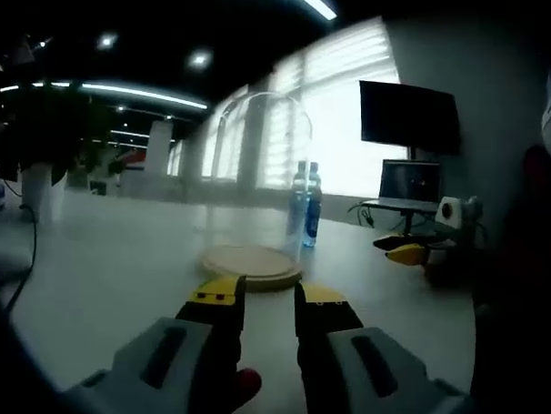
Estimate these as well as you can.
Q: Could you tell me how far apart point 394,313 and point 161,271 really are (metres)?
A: 0.306
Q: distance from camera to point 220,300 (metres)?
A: 0.091
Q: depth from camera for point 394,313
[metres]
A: 0.169
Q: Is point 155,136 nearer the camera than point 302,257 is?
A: no
